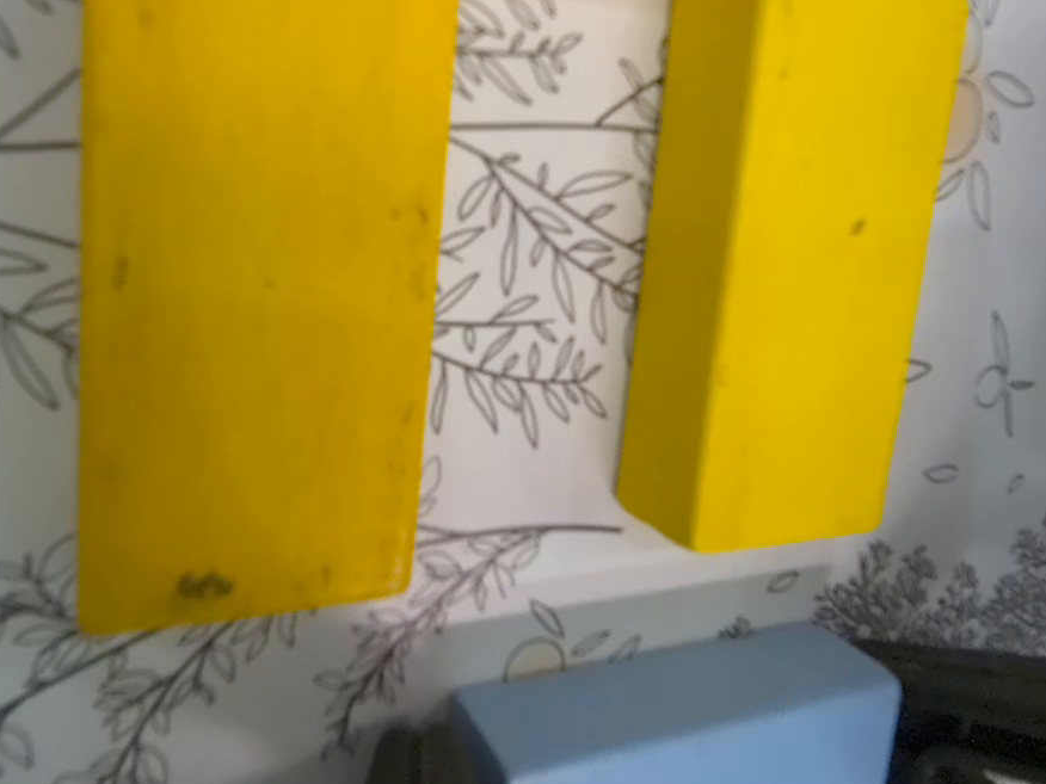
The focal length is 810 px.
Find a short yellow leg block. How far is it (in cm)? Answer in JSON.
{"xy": [813, 53], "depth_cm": 8.3}
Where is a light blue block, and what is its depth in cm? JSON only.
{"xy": [685, 773], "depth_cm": 9.2}
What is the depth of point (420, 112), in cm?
6.8
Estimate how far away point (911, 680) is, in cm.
11.0
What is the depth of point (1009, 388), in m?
0.13
